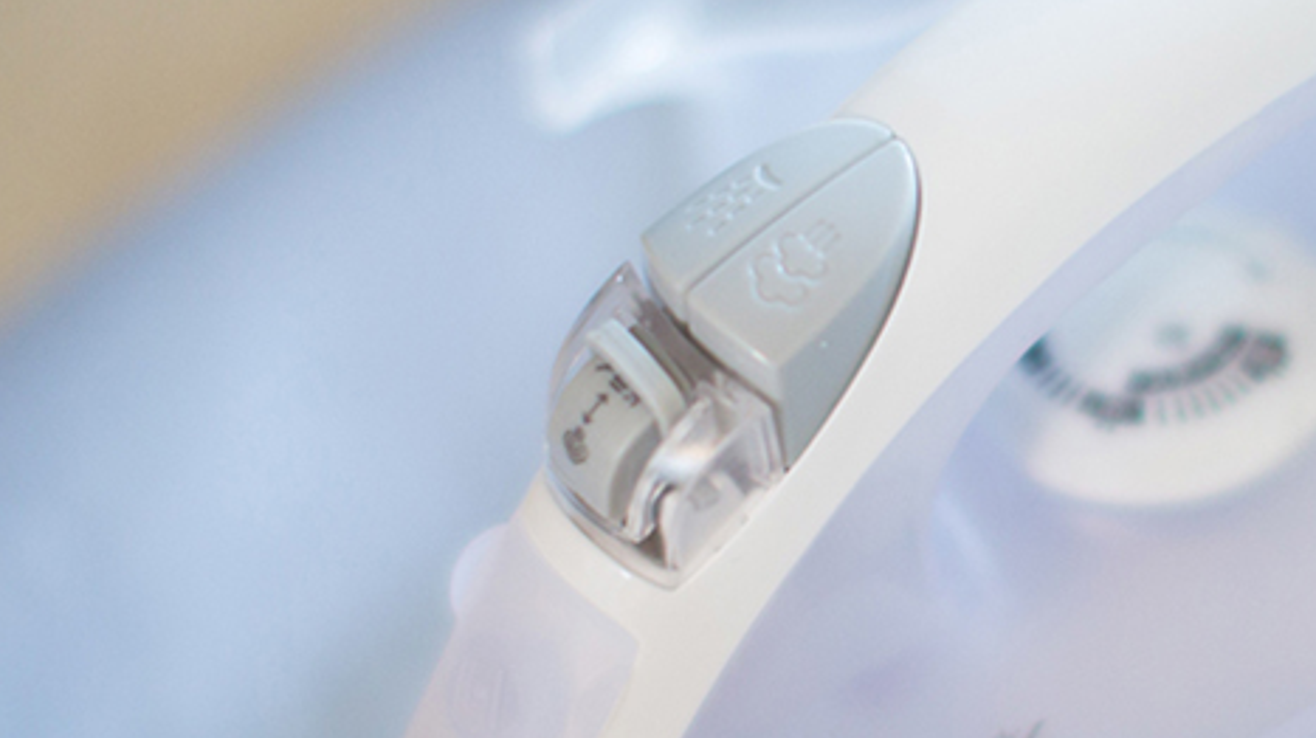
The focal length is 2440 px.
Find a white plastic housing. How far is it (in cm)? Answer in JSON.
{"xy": [1292, 657], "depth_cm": 29.7}
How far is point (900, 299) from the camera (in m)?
0.24
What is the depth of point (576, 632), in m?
0.25
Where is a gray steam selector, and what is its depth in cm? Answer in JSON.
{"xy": [728, 336], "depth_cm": 23.8}
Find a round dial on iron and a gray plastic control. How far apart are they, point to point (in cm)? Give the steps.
Round dial on iron: pixel (1184, 370), depth ≈ 31.1 cm
Gray plastic control: pixel (793, 263), depth ≈ 24.0 cm
Gap in the image plane ≈ 4.9 cm
Depth gap = 31.1 - 24.0 = 7.1 cm
Straight-line distance = √(gap in the image plane² + depth gap²) = √(4.9² + 7.1²) = 8.6 cm
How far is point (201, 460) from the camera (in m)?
0.40
